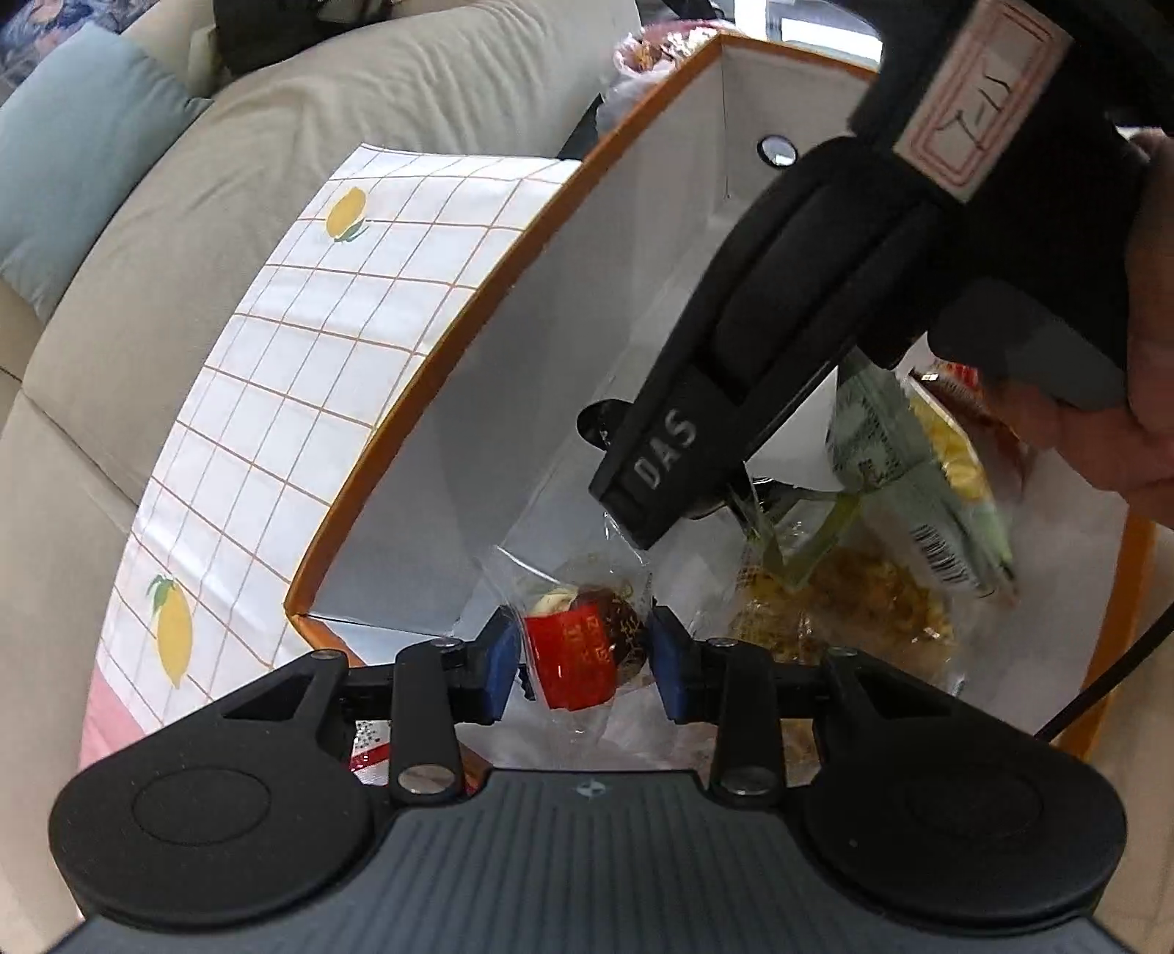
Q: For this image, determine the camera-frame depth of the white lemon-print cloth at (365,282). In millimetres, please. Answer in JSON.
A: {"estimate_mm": 326}
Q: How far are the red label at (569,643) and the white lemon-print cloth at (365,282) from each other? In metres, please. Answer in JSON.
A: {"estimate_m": 0.303}
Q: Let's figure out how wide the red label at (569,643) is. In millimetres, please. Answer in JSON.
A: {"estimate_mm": 19}
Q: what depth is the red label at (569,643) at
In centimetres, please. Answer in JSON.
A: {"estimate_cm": 12.6}
